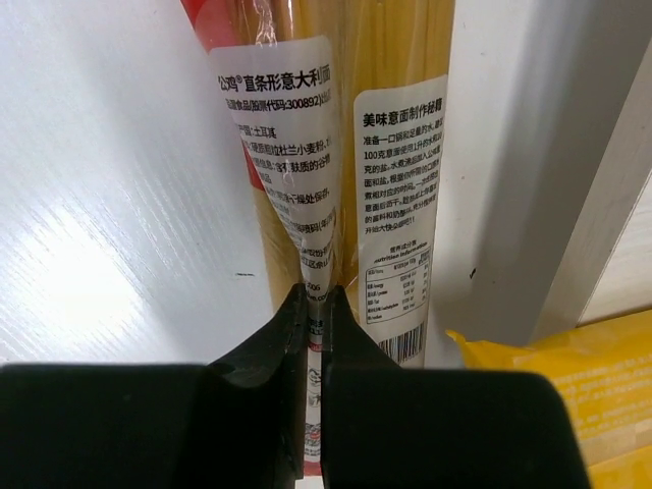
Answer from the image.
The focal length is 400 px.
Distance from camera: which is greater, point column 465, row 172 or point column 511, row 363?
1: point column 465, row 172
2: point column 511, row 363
1
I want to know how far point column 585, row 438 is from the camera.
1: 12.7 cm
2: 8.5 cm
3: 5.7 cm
1
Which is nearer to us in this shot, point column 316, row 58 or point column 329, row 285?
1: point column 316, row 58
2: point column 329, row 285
1
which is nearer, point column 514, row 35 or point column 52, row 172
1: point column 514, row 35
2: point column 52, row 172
2
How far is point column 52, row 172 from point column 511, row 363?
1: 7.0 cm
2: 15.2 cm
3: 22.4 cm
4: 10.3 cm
2
